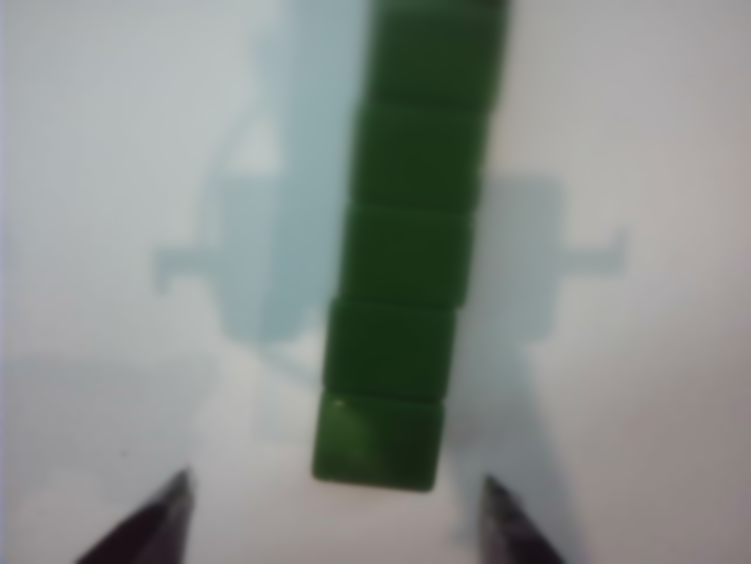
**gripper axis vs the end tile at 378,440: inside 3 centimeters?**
no

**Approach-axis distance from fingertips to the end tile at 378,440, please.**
7.1 centimeters

